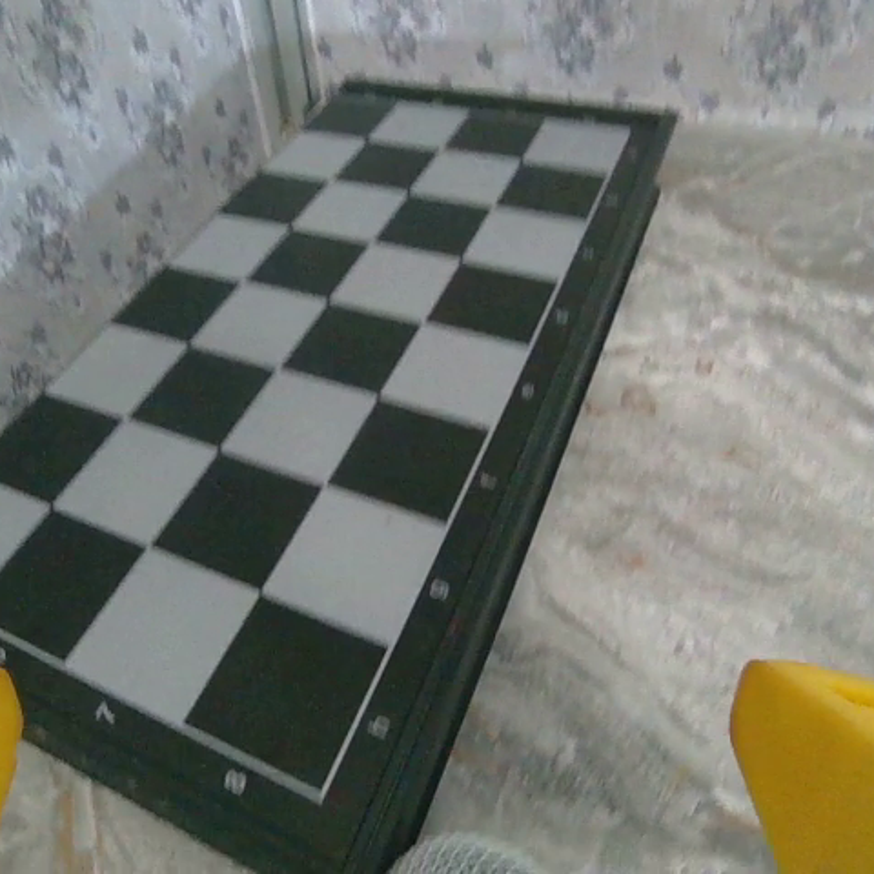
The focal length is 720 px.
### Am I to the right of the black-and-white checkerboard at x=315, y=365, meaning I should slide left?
Yep

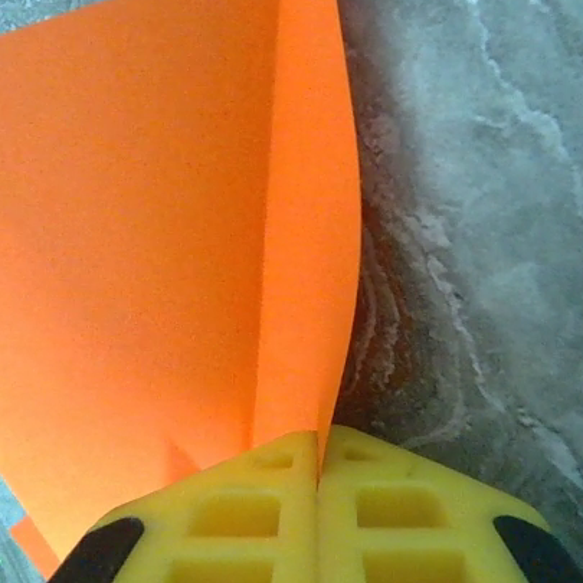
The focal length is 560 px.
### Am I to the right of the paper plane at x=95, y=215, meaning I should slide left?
Yep

